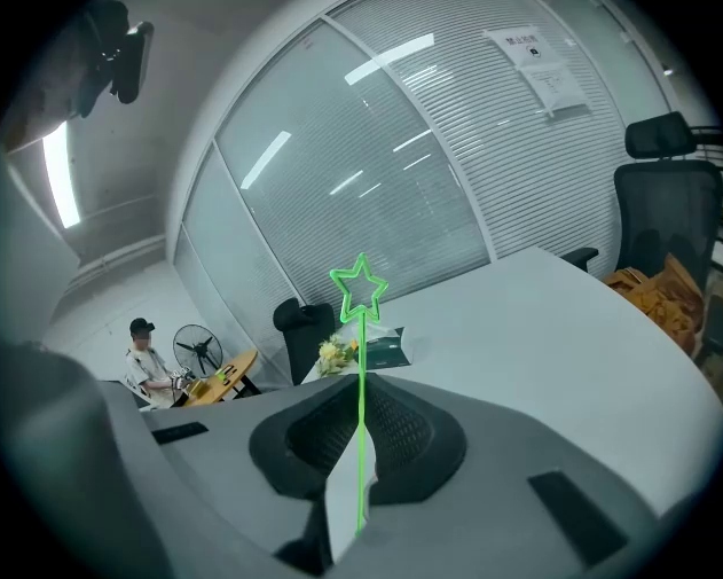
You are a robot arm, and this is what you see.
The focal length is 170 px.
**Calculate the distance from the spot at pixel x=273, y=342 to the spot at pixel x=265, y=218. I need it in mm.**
1119 millimeters

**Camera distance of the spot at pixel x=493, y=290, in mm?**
483 millimeters

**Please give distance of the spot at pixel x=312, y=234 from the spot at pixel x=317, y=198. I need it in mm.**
189 millimeters

